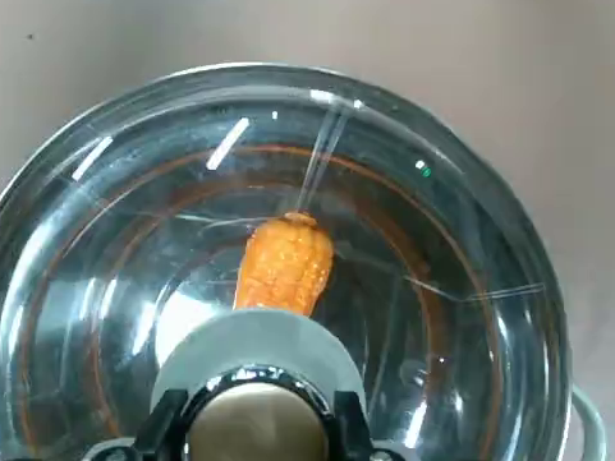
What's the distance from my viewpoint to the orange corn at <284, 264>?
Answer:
about 0.226 metres
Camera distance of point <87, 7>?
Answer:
about 0.328 metres
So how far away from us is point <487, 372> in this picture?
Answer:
about 0.200 metres
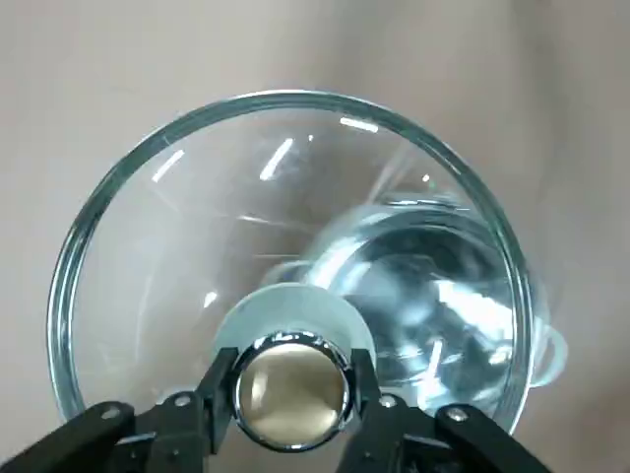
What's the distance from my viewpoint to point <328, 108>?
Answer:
about 0.196 metres
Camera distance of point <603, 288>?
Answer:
about 0.501 metres
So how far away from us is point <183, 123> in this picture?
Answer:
about 0.186 metres
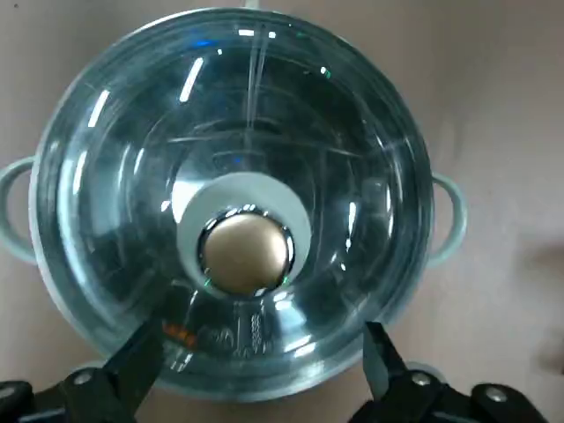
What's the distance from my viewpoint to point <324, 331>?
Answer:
about 0.251 metres
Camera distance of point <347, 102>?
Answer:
about 0.217 metres
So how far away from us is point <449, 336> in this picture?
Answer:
about 0.395 metres
